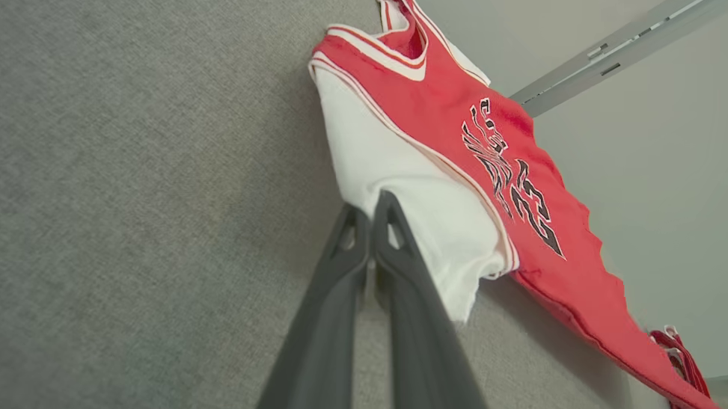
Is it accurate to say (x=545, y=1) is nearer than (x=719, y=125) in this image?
Yes

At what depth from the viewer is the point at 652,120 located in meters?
0.729

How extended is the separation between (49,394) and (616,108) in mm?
910

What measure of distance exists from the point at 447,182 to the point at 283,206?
86 mm

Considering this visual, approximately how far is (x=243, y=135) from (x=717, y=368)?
68.87 inches

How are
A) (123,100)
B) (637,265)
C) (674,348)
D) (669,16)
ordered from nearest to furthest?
(123,100) < (674,348) < (669,16) < (637,265)

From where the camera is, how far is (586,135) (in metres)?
0.787

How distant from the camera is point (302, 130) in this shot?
20.0 cm

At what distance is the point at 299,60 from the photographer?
8.60 inches

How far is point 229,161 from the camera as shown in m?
0.165

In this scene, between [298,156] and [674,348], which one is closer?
[298,156]

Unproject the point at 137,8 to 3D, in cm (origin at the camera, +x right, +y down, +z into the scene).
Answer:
(-10.5, -9.1, 16.0)

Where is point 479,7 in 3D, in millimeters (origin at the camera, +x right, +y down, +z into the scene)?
(217, -370, 663)

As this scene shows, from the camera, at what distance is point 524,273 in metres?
0.240

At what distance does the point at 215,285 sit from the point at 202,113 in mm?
78

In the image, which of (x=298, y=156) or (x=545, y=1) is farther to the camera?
(x=545, y=1)

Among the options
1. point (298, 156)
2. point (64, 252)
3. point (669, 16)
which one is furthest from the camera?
point (669, 16)

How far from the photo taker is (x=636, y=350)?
0.293 meters

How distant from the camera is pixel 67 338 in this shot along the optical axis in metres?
0.115

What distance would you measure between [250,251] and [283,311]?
0.098 feet

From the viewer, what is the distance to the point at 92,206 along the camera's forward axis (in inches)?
5.02

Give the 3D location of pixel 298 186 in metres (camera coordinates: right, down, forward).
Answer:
(-0.033, -0.009, 0.185)

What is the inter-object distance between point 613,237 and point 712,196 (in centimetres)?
22.9
